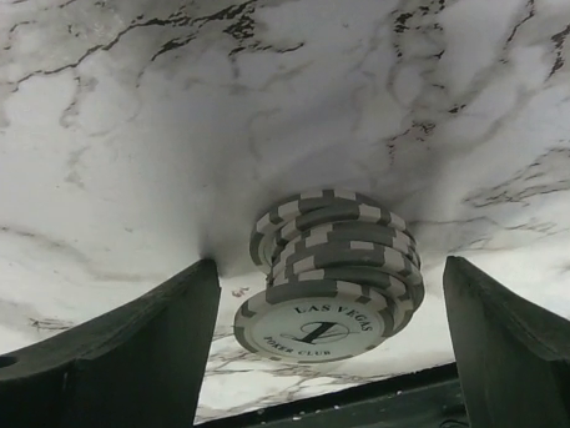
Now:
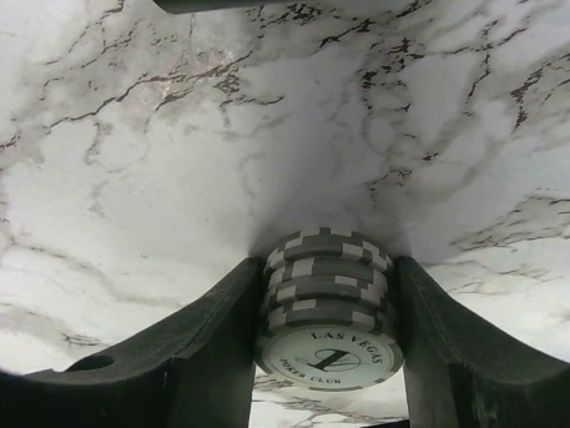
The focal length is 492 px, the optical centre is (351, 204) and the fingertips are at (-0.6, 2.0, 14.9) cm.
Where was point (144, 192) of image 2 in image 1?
[132, 158]
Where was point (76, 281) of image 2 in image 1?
[47, 261]
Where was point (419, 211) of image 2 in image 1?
[437, 168]
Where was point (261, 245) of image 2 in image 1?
[260, 210]
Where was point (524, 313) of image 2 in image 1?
[525, 267]
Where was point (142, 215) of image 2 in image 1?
[129, 183]
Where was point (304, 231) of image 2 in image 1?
[305, 193]
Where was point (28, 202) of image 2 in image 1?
out of view
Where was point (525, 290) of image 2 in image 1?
[530, 244]
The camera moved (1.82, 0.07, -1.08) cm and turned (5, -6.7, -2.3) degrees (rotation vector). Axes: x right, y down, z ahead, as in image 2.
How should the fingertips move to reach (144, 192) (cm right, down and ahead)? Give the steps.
In image 1: (132, 158)
Lens distortion: small
Corrected for the turn = (132, 158) rotated by (-5, 6.7, 2.3) degrees = (200, 195)
Shift in x = 200 - 144 = 56 px
Pixels from centre = 200 - 351 = -151 px
Depth = (focal length * move right - pixels from centre * move ahead) / shift = (492 * 1.82 - (-151) * (-1.08)) / 56 = (895.44 - 163.08) / 56 = 732.36 / 56 = 13.1 cm
Right of the camera = (x - centre x) * depth / focal length = (144 - 351) * 13.1 / 492 = -5.5 cm
Down from the camera = (y - centre y) * depth / focal length = (192 - 204) * 13.1 / 492 = -0.3 cm
From the fingertips = (right, down, depth) - fingertips = (-5.5, -0.3, 13.1) - (-0.6, 2.0, 14.9) = (-4.9, -2.3, -1.8) cm
Is that point where the fingertips would close? no
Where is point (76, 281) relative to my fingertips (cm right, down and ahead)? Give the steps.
In image 1: (47, 261)
Lens distortion: small
Corrected for the turn = (47, 261) rotated by (-5, 6.7, 2.3) degrees = (116, 290)
Shift in x = 116 - 76 = 40 px
Pixels from centre = 116 - 351 = -235 px
Depth = (focal length * move right - pixels from centre * move ahead) / shift = (492 * 1.82 - (-235) * (-1.08)) / 40 = (895.44 - 253.8) / 40 = 641.64 / 40 = 16.0 cm
Right of the camera = (x - centre x) * depth / focal length = (76 - 351) * 16.0 / 492 = -8.9 cm
Down from the camera = (y - centre y) * depth / focal length = (281 - 204) * 16.0 / 492 = 2.5 cm
From the fingertips = (right, down, depth) - fingertips = (-8.9, 2.5, 16.0) - (-0.6, 2.0, 14.9) = (-8.3, 0.5, 1.1) cm
Is that point where the fingertips would close? no
